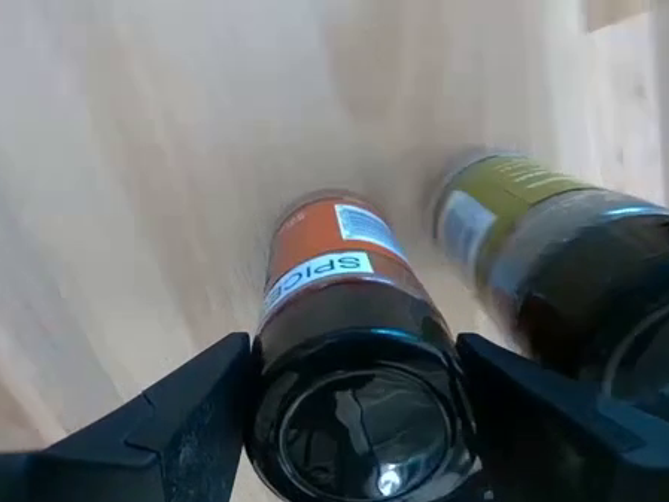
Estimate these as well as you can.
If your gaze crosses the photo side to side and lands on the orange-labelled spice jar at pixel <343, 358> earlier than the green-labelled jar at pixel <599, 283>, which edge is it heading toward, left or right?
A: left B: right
B
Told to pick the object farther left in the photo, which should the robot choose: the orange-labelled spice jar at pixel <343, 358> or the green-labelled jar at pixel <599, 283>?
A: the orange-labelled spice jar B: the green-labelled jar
A
